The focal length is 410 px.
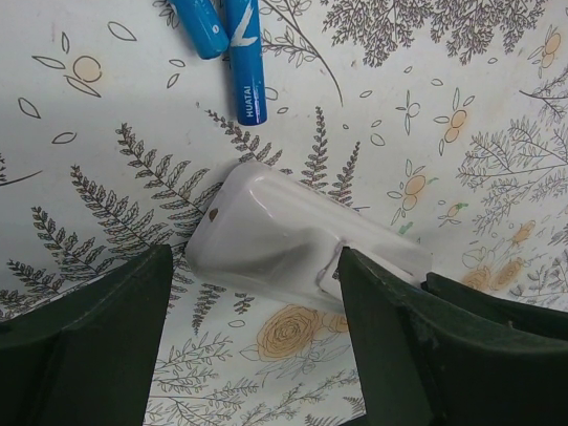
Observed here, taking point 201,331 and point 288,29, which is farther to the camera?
point 201,331

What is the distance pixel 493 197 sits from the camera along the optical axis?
0.815ft

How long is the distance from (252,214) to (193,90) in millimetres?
46

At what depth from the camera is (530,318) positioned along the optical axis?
0.543 feet

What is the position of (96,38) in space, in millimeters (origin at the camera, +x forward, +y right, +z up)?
(108, -51, 48)

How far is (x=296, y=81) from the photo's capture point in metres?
0.14

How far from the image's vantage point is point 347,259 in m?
0.14

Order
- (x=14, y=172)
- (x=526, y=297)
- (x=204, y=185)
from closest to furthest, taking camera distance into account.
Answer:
(x=14, y=172) < (x=204, y=185) < (x=526, y=297)

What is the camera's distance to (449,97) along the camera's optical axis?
18.7 cm

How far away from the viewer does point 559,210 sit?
0.984 ft

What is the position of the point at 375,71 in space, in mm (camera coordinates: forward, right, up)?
(160, 35, 55)

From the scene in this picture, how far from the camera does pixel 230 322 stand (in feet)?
0.63

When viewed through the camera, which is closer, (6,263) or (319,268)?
(6,263)

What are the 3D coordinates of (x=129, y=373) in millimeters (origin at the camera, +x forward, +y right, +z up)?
(101, -39, -40)

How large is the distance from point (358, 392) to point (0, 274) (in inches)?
9.65

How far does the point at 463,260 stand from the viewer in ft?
0.89

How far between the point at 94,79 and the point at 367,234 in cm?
12.2

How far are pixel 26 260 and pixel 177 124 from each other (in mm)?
67

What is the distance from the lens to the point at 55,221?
128 millimetres

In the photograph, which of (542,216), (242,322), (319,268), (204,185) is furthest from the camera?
(542,216)

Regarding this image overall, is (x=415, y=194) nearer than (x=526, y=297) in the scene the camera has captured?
Yes

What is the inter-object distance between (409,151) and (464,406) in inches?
5.68

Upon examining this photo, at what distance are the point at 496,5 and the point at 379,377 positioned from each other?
0.16 metres
